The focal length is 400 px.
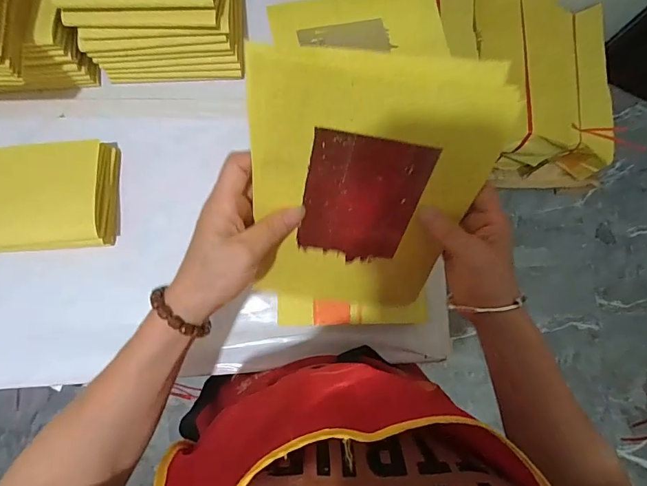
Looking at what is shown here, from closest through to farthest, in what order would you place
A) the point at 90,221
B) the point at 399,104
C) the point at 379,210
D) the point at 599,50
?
1. the point at 399,104
2. the point at 379,210
3. the point at 90,221
4. the point at 599,50

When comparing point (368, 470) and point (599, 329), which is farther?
point (599, 329)

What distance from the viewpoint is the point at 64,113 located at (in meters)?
0.494

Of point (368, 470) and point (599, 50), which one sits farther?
point (599, 50)

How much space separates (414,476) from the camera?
0.206 metres

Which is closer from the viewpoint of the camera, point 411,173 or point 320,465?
point 320,465

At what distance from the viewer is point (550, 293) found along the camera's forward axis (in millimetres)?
1425

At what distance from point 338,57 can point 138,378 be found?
0.242 m

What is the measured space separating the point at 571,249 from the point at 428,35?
1251mm

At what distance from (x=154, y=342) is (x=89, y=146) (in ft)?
0.900

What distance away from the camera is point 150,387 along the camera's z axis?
28.5 centimetres

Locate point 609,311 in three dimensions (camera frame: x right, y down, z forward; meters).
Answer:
(1.032, 0.247, 1.411)

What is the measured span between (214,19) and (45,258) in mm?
330

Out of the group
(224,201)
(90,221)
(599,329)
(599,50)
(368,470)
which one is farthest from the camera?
(599,329)

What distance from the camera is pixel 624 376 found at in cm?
138.5

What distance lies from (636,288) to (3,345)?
1.806m

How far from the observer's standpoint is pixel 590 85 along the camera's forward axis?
1216 mm

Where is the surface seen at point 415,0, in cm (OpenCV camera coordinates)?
(12.1, -31.5, 51.8)

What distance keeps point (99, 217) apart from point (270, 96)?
29.3cm

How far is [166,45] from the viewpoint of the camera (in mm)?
449

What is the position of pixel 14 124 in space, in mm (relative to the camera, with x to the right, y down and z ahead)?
(-362, -139, 486)

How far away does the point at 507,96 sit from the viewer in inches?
9.42

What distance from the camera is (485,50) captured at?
109.6cm
